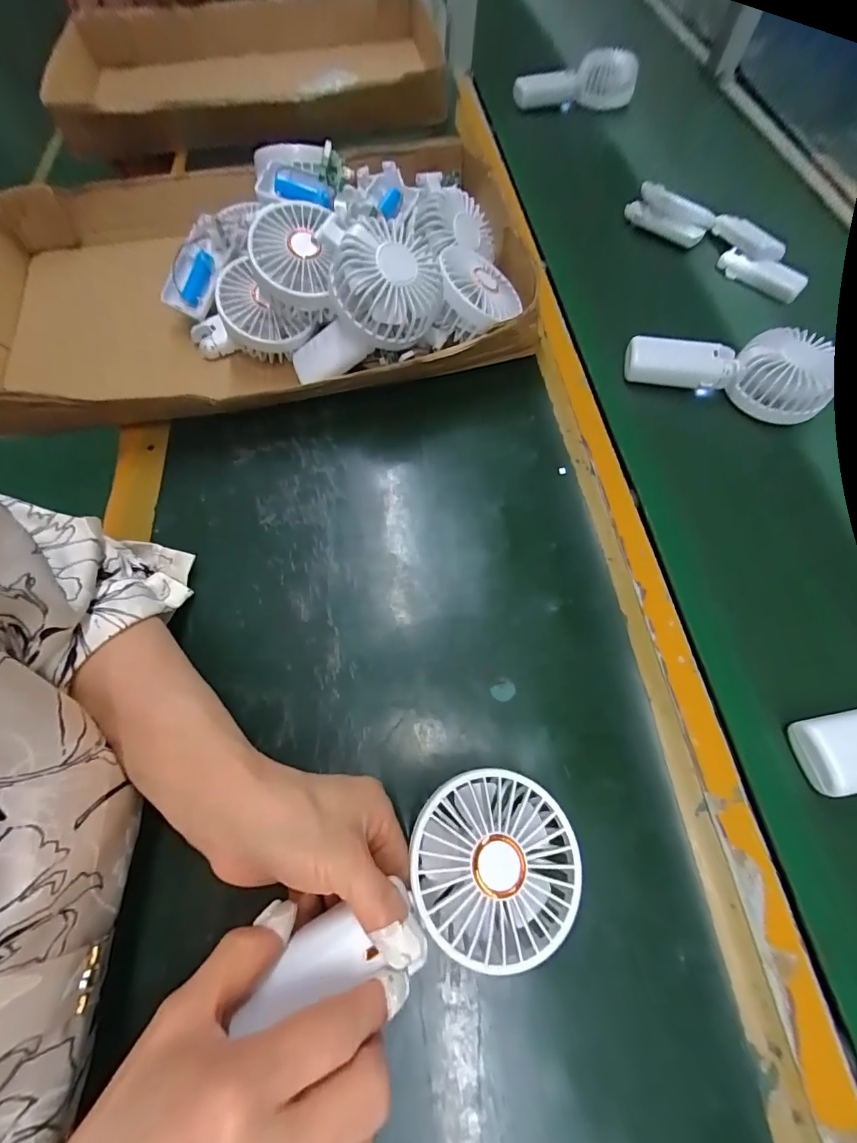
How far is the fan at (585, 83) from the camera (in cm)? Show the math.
Opposite edges: (514, 81), (636, 81)
True span ≈ 18.1 cm
Span in the image = 636 - 514 = 122 px
Focal length ≈ 450 px
Distance = focal length · true span / span in the image = 450 · 18.1 / 122 = 66.8 cm
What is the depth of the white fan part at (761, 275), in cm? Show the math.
Opposite edges: (721, 255), (802, 292)
True span ≈ 10.3 cm
Span in the image = √((802 - 721)² + (292 - 255)²) = 89 px
Distance = focal length · true span / span in the image = 450 · 10.3 / 89 = 52.1 cm
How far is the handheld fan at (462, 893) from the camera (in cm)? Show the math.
Opposite edges: (232, 1036), (503, 768)
True span ≈ 19.3 cm
Span in the image = √((503 - 232)² + (1036 - 768)²) = 381 px
Distance = focal length · true span / span in the image = 450 · 19.3 / 381 = 22.8 cm
